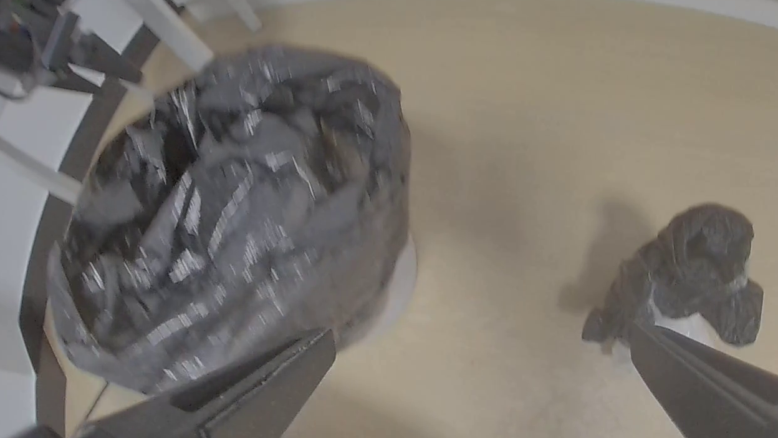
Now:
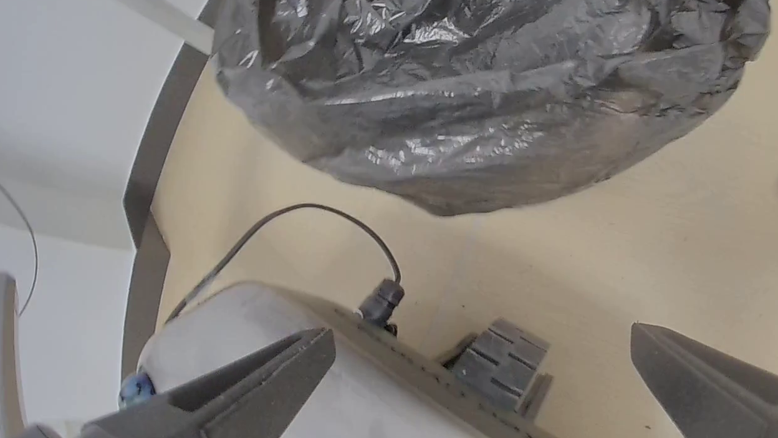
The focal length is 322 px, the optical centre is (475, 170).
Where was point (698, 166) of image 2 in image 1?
[479, 293]
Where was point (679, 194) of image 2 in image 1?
[462, 322]
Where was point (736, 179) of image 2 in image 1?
[516, 300]
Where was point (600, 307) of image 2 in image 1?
[405, 428]
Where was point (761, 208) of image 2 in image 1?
[544, 325]
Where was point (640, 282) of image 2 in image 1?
[436, 404]
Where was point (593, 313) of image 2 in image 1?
[400, 433]
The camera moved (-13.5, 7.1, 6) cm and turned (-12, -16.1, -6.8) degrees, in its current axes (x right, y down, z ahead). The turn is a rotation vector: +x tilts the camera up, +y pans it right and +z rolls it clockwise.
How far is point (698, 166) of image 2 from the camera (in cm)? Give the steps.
In image 1: (479, 293)
Lens distortion: too large to triangulate
Estimated depth ≈ 28.5 cm
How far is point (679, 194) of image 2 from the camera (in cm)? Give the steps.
In image 1: (462, 322)
Lens distortion: too large to triangulate
Estimated depth ≈ 28.6 cm
